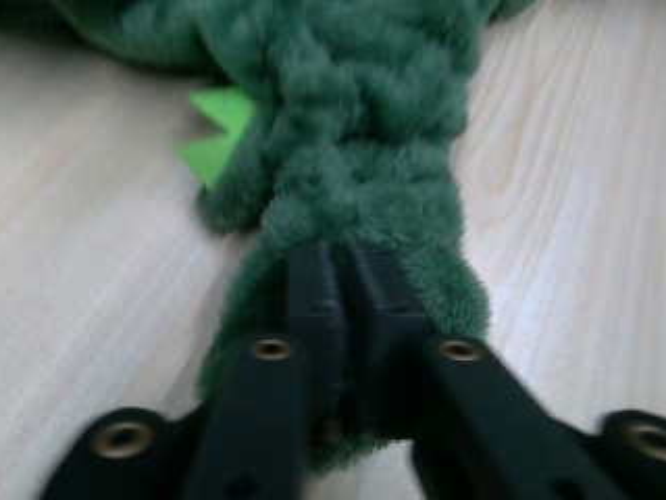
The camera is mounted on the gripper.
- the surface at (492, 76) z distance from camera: 6.9 inches
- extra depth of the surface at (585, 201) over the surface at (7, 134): 1.3 inches
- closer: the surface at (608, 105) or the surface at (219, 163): the surface at (219, 163)
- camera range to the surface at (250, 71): 4.6 inches
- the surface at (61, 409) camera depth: 3.9 inches
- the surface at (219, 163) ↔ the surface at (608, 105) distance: 6.1 inches
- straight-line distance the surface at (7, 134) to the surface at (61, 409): 3.2 inches
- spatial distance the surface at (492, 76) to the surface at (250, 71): 4.0 inches
